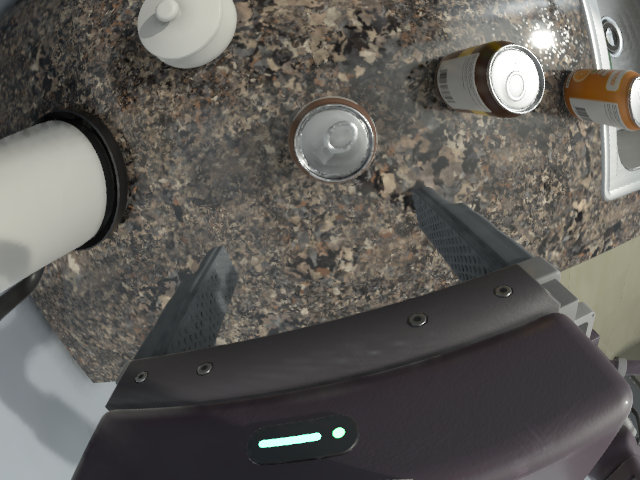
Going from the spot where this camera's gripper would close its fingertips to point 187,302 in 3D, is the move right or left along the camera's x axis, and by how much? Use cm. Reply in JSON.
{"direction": "left", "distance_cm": 5.7}

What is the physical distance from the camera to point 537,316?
0.055 metres

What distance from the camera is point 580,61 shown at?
0.281 m

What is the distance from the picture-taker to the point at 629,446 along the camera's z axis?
18.1 centimetres

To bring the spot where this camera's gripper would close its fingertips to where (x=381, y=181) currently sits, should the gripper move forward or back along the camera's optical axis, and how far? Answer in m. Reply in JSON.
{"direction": "forward", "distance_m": 0.161}

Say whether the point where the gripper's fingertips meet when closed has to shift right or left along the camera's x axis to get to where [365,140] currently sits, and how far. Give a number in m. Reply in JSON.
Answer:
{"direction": "right", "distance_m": 0.031}

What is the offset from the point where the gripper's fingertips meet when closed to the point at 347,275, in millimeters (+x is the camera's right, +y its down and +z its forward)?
(32, 45, 207)

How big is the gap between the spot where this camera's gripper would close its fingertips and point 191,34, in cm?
19.8

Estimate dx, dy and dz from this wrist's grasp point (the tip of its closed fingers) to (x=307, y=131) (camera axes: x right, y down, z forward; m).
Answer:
(-0.009, -0.072, 0.032)

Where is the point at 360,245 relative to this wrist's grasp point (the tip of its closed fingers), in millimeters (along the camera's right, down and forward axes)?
(46, 9, 191)

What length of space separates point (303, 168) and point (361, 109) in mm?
60

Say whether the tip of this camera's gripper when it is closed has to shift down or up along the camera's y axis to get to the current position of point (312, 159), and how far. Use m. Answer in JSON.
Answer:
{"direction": "up", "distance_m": 0.054}

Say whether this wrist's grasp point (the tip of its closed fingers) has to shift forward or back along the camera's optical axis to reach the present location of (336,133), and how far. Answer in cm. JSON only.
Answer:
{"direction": "forward", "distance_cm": 3.3}

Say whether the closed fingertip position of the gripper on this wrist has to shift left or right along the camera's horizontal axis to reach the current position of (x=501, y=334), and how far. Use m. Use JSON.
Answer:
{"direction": "right", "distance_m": 0.034}

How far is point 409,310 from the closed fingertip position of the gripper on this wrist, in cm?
11.8

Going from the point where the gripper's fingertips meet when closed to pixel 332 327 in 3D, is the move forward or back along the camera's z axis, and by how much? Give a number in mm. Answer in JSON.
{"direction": "back", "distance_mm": 112}

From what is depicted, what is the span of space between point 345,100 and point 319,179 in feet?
0.199

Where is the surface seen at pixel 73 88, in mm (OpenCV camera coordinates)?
(-294, -181, 286)

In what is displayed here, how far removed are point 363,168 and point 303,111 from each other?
5.9cm

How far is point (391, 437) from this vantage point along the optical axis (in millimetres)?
43
